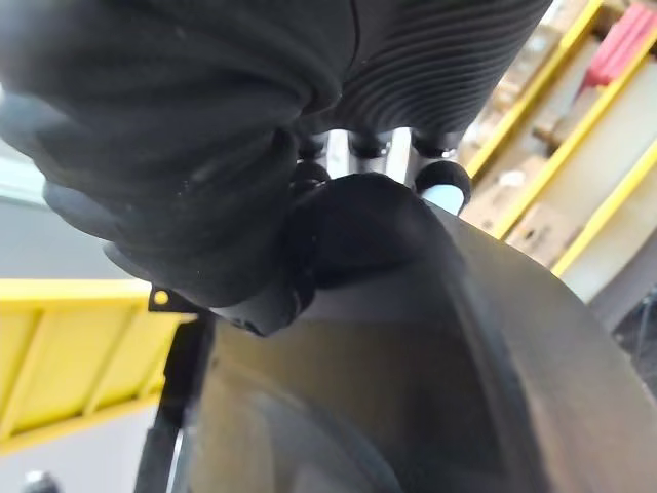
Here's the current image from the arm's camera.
| camera range to the surface at (577, 323) | 8.8 cm |
| distance the surface at (269, 256) to the surface at (397, 194) | 4.2 cm |
| lens-to-surface at (491, 459) distance | 6.7 cm |
